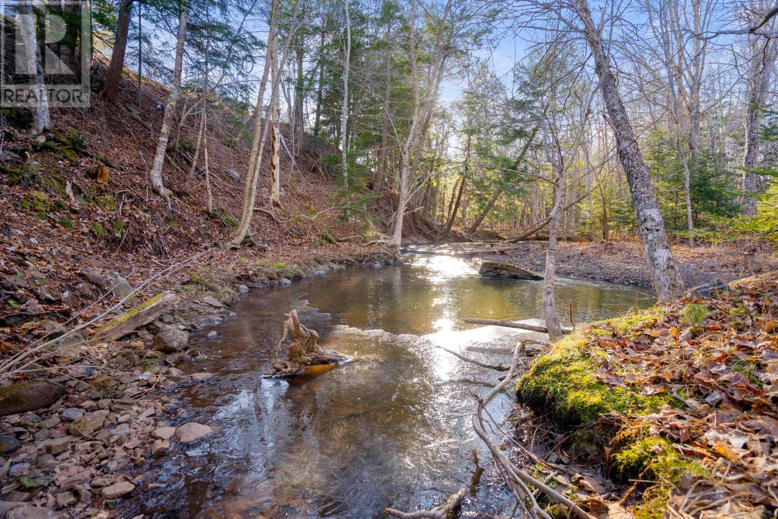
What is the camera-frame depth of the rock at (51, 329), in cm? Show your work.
Edges: (37, 336), (61, 324)
Real span parallel to the image plane ≈ 30.5 cm
Span in the image = √((61 - 37)² + (336 - 324)²) = 27 px
Focal length ≈ 330 px
Depth = focal length · real span / span in the image = 330 · 30.5 / 27 = 372.8 cm
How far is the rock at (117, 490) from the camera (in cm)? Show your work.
Edges: (101, 496), (133, 483)
Real span parallel to the image plane ≈ 24.1 cm
Span in the image = √((133 - 101)² + (496 - 483)²) = 35 px
Depth = focal length · real span / span in the image = 330 · 24.1 / 35 = 227.2 cm
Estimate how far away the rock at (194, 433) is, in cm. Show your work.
Edges: (180, 442), (210, 427)
Real span parallel to the image plane ≈ 31.8 cm
Span in the image = √((210 - 180)² + (442 - 427)²) = 34 px
Depth = focal length · real span / span in the image = 330 · 31.8 / 34 = 308.6 cm
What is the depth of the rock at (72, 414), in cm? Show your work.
Edges: (61, 419), (82, 409)
Real span parallel to the image plane ≈ 21.1 cm
Span in the image = √((82 - 61)² + (419 - 409)²) = 23 px
Depth = focal length · real span / span in the image = 330 · 21.1 / 23 = 302.7 cm
